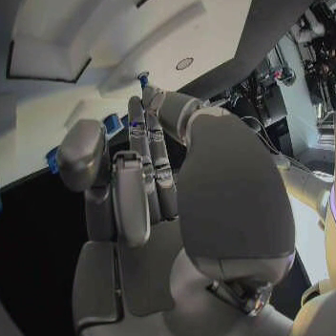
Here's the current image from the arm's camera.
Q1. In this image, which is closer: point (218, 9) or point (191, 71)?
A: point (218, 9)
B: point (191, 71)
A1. A: point (218, 9)

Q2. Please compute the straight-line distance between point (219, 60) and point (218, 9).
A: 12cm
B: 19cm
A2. A: 12cm

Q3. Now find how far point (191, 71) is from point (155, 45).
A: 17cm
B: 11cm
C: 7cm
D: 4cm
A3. B: 11cm

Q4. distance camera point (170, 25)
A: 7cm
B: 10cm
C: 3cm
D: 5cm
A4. A: 7cm

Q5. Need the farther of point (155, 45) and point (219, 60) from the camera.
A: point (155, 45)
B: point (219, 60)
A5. B: point (219, 60)

